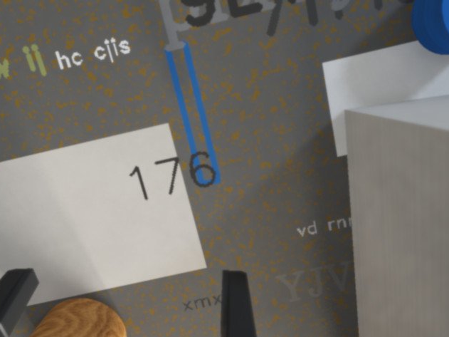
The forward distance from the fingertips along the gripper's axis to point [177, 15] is 6.7 cm.
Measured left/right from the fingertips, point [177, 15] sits 1.3 cm to the right.
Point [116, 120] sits 6.4 cm from the gripper's fingertips.
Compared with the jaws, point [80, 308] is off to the left.
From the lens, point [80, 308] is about 15.9 cm away.
